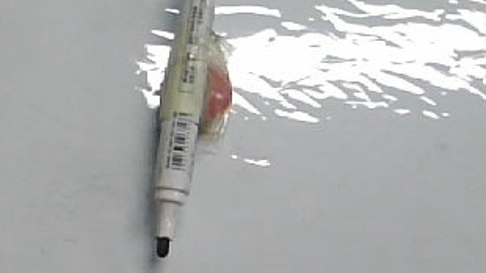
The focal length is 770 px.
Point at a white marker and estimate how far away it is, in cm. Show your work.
Location: (182, 91)
Edges: (161, 91), (203, 98)
Size in pixels = √((203 - 161)² + (98 - 91)²) = 43 px
Real size ≈ 1.7 cm
Depth = focal length · real size / size in pixels = 770 · 1.7 / 43 = 30.4 cm
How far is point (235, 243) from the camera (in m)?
0.314
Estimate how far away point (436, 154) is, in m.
0.329
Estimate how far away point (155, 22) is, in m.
0.347
